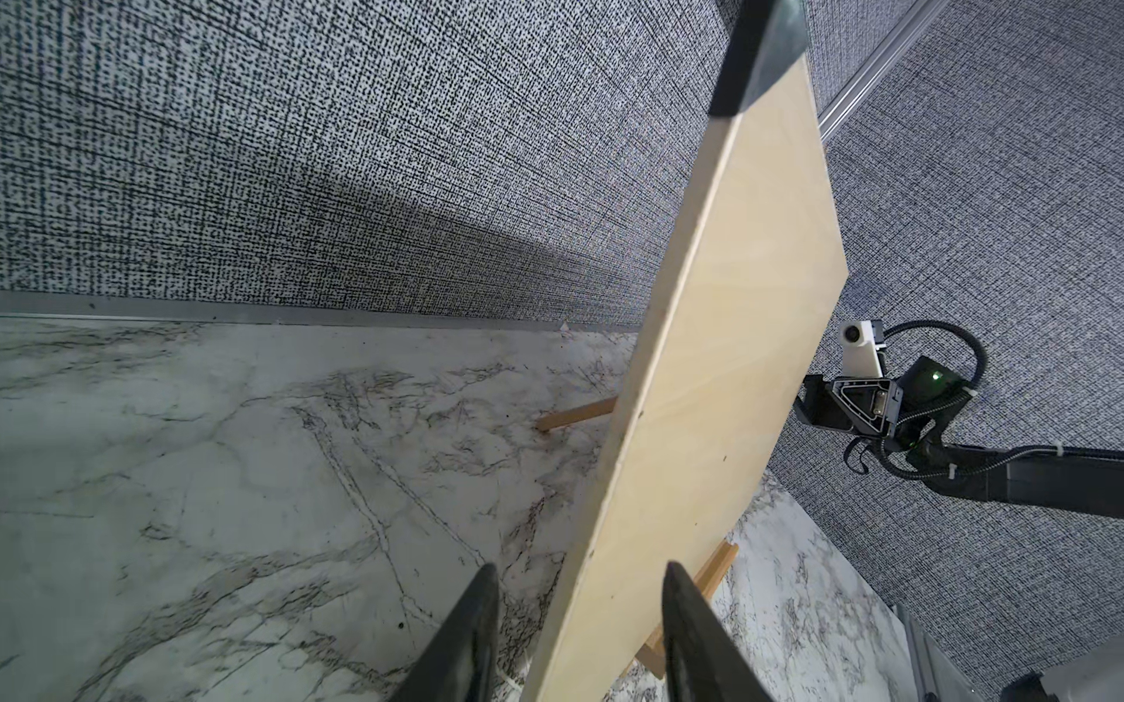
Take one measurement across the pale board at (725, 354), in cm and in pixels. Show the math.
Actual span ≈ 28.8 cm
Endpoints: (624, 666), (811, 94)
Apparent span = √((811 − 624)² + (666 − 94)²) = 602 px
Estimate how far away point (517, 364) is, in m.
0.502
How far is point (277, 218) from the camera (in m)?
0.320
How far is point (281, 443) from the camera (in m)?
0.265
